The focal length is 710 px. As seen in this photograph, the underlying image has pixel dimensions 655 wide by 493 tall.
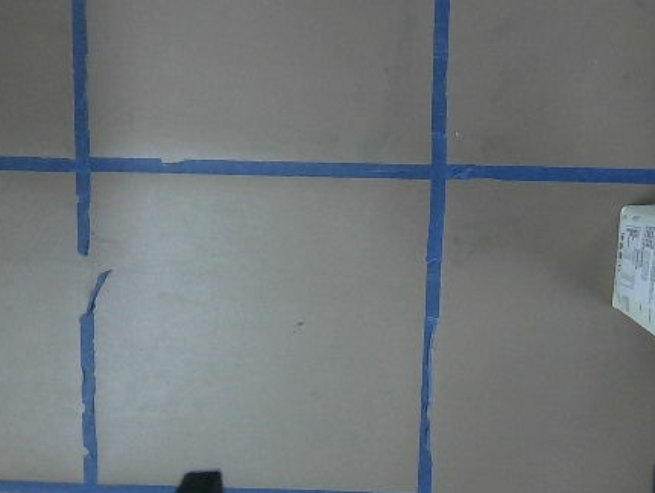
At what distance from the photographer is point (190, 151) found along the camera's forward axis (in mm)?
490

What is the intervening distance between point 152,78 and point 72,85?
0.06m

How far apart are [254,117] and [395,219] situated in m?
0.12

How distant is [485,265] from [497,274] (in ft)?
0.04

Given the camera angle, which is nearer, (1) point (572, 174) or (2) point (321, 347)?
(1) point (572, 174)

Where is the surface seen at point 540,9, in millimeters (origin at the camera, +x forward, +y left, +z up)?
(454, -140, 156)

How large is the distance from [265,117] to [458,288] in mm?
177

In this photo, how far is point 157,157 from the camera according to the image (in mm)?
493

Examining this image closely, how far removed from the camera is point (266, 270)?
499mm

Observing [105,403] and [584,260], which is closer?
[584,260]

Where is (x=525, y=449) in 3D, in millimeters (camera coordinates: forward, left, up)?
(503, -142, -146)

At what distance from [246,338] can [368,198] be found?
13.2 centimetres

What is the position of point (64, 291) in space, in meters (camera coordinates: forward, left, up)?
(0.514, 0.184, -0.031)

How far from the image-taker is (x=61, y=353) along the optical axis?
1.712 feet

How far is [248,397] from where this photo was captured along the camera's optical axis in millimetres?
515

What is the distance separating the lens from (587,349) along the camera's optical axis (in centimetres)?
48.7

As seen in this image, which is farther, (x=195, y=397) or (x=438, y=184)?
(x=195, y=397)

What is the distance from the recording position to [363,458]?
514 mm

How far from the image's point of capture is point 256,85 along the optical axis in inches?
18.86

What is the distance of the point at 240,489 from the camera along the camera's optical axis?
1.727 ft

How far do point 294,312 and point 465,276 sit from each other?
12.3 cm
